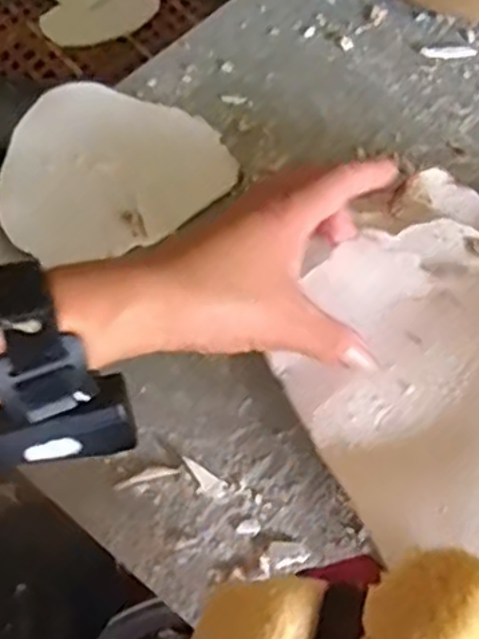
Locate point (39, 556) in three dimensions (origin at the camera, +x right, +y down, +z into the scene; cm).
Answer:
(-12.7, 15.2, 50.4)

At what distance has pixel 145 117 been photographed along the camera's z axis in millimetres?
563

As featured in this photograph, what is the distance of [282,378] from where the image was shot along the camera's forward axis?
1.275 ft

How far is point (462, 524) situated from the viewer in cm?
33.2

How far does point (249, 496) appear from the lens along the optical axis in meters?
0.455

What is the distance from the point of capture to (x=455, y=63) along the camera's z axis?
62.3 cm

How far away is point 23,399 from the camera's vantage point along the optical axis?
1.016 feet

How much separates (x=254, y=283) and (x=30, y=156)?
0.897ft

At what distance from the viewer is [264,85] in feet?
1.981

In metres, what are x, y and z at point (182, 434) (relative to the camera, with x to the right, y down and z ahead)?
(-0.033, 0.069, 0.473)

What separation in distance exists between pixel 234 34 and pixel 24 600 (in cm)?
42.8

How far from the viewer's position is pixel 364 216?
0.478m

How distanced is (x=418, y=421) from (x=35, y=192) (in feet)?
1.002

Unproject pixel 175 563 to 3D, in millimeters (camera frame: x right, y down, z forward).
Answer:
(-35, 135, 436)

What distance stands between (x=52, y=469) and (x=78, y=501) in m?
0.023

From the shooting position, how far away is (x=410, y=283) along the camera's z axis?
40.3cm

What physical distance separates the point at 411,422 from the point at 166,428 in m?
0.163
